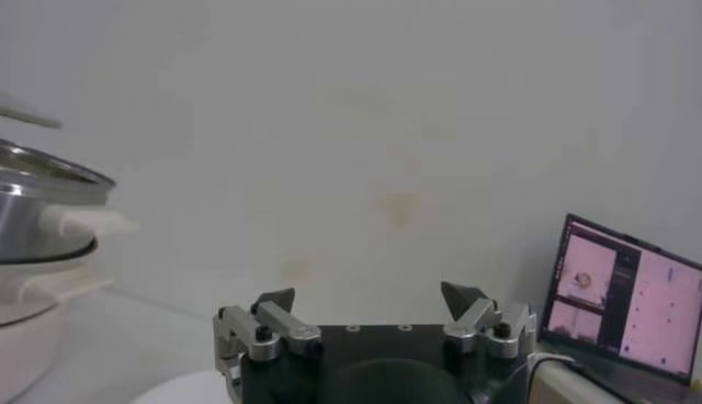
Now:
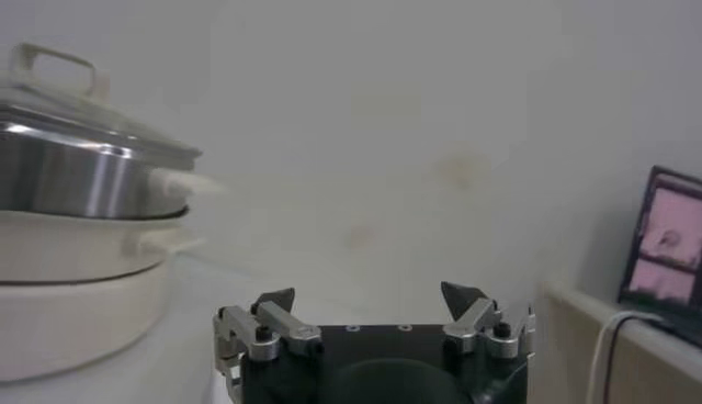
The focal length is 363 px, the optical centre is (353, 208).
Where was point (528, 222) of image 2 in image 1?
[459, 262]
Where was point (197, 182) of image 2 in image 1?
[107, 218]
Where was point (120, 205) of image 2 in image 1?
[3, 247]
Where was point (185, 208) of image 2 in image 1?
[92, 246]
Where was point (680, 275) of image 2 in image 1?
[590, 315]
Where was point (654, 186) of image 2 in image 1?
[568, 232]
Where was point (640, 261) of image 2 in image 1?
[556, 303]
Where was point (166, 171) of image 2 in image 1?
[63, 209]
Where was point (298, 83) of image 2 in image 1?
[238, 115]
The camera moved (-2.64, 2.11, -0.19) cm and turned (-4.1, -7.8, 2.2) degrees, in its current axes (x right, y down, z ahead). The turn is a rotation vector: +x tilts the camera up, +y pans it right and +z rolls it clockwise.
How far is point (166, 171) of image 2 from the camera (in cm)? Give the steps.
Match in image 1: (63, 209)
Lens distortion: small
With the camera's turn undone = (63, 209) rotated by (4.1, 7.8, -2.2) degrees = (136, 193)
Shift in x = 136 − 166 = -30 px
Pixels from centre = 136 − 353 = -217 px
Depth = (focal length × move right − pixels from centre × move ahead) / shift = (363 × (-2.64) − (-217) × (-0.19)) / (-30) = (-958.32 − 41.23) / (-30) = -999.55 / (-30) = 33.3 cm
